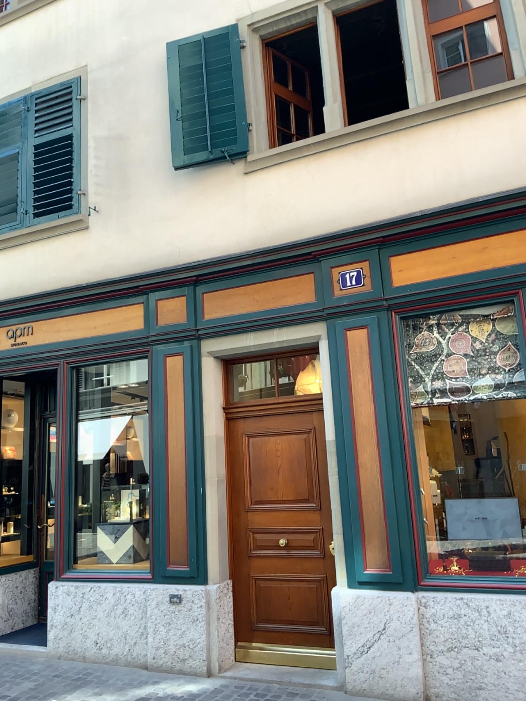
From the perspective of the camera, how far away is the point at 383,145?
16.0 ft

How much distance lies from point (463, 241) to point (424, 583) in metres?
2.54

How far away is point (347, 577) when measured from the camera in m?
4.41

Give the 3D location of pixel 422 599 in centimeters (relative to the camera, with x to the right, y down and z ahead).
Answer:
(112, 179, 417)

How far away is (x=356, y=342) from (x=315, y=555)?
71.7 inches

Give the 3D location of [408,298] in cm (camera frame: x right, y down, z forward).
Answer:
(113, -39, 460)

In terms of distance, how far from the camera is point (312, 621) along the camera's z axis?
4824mm

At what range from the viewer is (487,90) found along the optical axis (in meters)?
4.55

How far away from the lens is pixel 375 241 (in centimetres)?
472

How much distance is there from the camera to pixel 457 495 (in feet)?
15.2

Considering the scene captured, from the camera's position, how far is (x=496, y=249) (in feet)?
14.3

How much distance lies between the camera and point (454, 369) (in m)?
4.53

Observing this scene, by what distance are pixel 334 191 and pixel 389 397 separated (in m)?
1.81

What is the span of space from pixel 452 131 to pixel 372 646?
3958mm

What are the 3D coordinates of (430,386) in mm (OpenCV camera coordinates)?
(1296, 293, 4570)

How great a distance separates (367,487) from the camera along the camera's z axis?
4488mm
